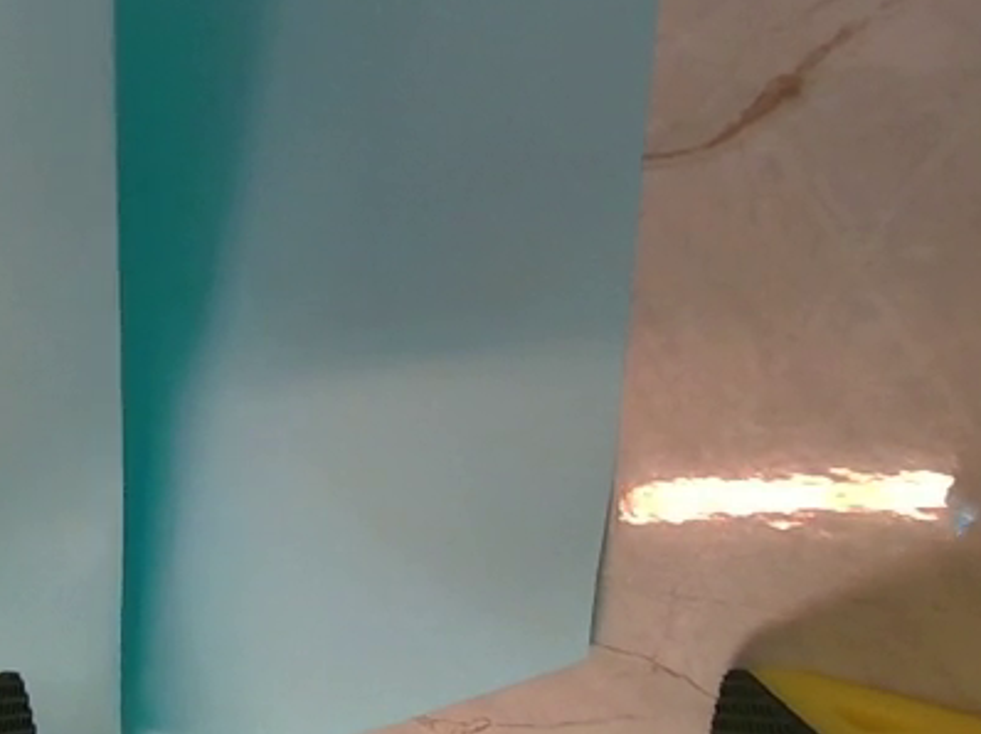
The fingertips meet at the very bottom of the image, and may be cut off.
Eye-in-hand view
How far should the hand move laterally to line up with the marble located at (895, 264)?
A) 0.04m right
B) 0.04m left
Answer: A)
